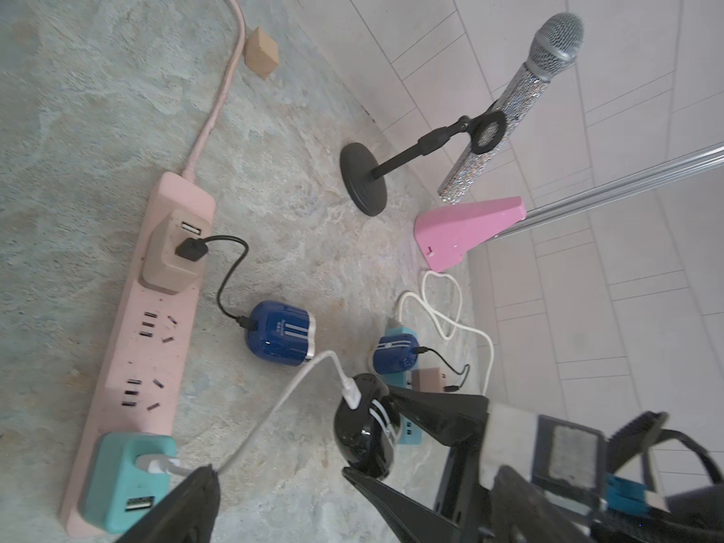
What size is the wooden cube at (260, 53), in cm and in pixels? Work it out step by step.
Physical size ~ 4.3 cm
Edge pixels: (249, 66), (273, 39)
Apparent size = sqrt((273 - 249)**2 + (66 - 39)**2) = 36 px
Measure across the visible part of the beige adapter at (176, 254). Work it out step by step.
Physical size ~ 4.9 cm
Edge pixels: (167, 289), (189, 211)
Apparent size = sqrt((189 - 167)**2 + (289 - 211)**2) = 81 px
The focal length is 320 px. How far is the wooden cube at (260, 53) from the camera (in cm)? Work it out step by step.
Depth = focal length * physical size / apparent size = 320 * 4.3 / 36 = 38.2 cm
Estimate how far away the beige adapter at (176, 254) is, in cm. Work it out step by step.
Depth = focal length * physical size / apparent size = 320 * 4.9 / 81 = 19.4 cm
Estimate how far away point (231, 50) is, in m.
0.346
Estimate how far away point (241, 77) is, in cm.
36.5
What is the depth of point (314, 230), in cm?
41.3
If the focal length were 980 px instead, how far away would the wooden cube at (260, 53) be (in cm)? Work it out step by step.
Depth = focal length * physical size / apparent size = 980 * 4.3 / 36 = 117.1 cm
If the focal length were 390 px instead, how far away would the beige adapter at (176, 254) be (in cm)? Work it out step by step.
Depth = focal length * physical size / apparent size = 390 * 4.9 / 81 = 23.6 cm
